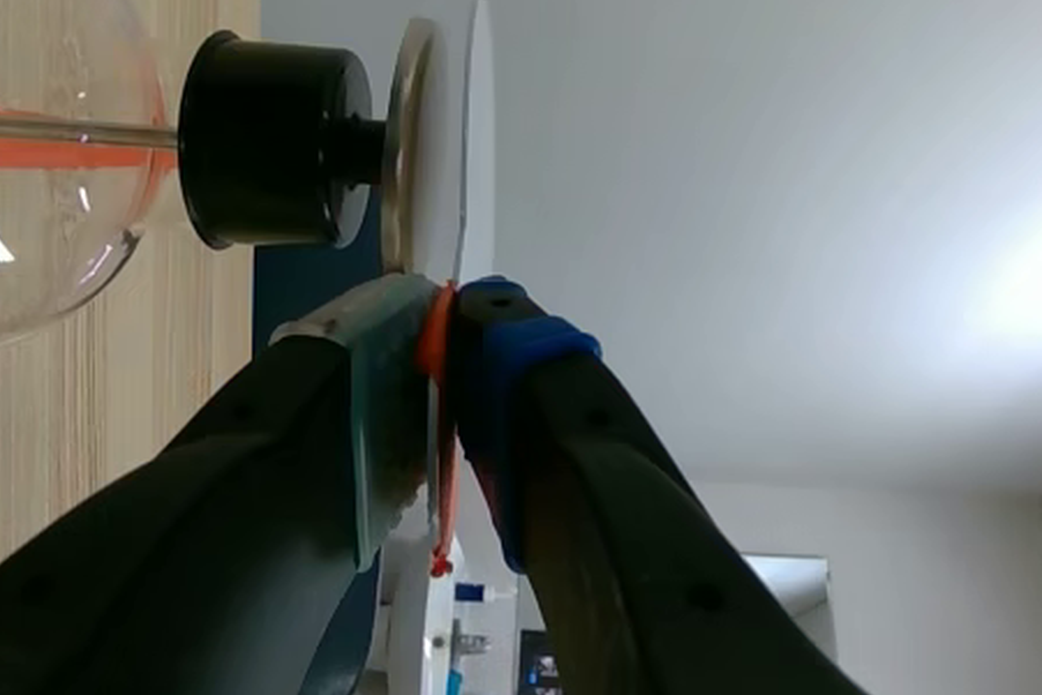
Question: camera to the black stopper distance pls
A. 93 mm
B. 36 mm
C. 58 mm
D. 149 mm
Answer: D

Question: camera to the metal cap distance pls
A. 233 mm
B. 151 mm
Answer: B

Question: Width across the black stopper, please.
A. 17 mm
B. 34 mm
C. 69 mm
Answer: B

Question: Measure the black stopper at pixel (x=269, y=139) to the metal cap at pixel (x=410, y=153), straight line.
A. 112 mm
B. 11 mm
C. 23 mm
D. 51 mm
Answer: C

